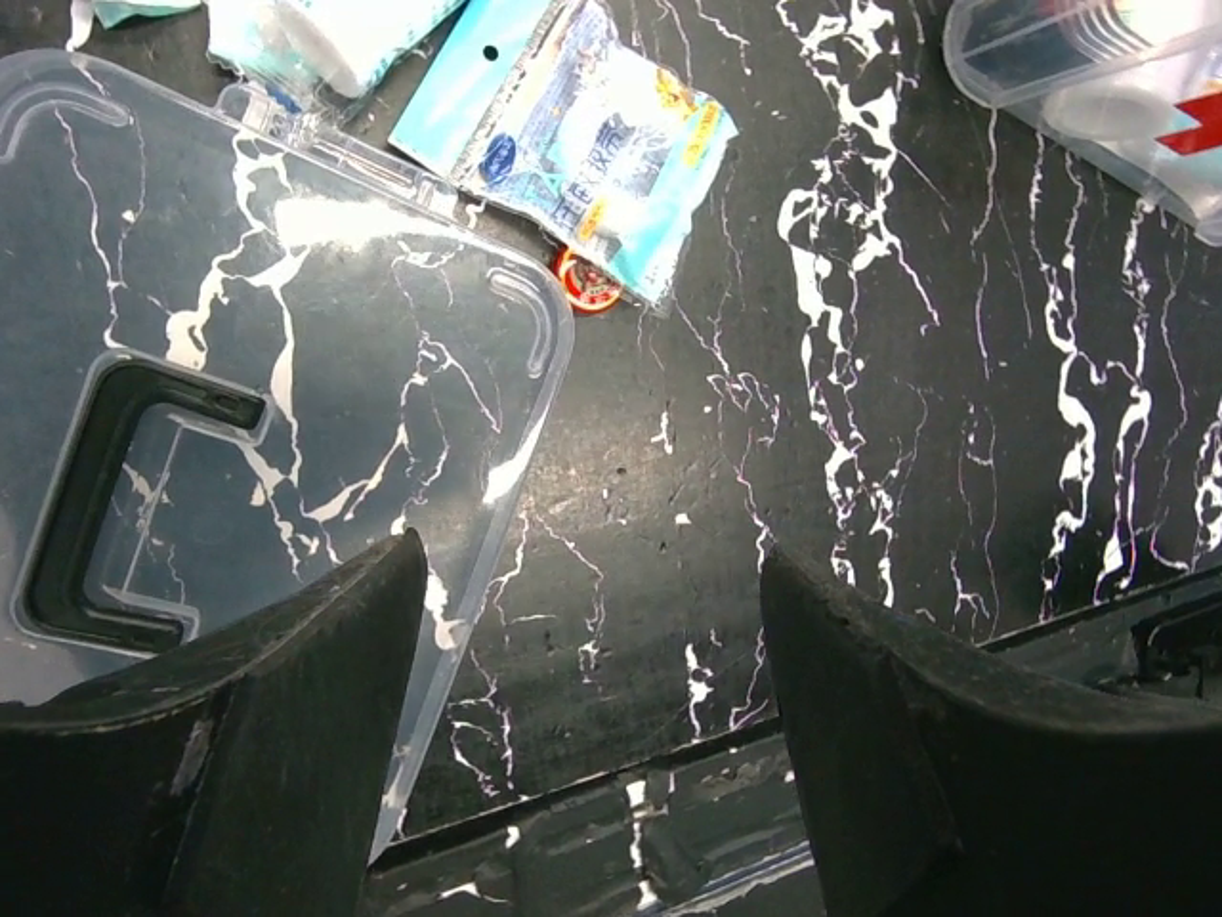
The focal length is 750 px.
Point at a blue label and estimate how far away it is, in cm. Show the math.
Location: (503, 151)
Opposite edges: (489, 184), (509, 136)
Apparent size = √((509 − 489)² + (184 − 136)²) = 52 px
Physical size ≈ 1.6 cm
Depth = focal length × physical size / apparent size = 750 × 1.6 / 52 = 23.1 cm
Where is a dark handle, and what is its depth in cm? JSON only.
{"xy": [134, 383], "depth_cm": 19.7}
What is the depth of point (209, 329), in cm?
22.1
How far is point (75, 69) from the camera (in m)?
0.20
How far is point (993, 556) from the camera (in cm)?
35.2
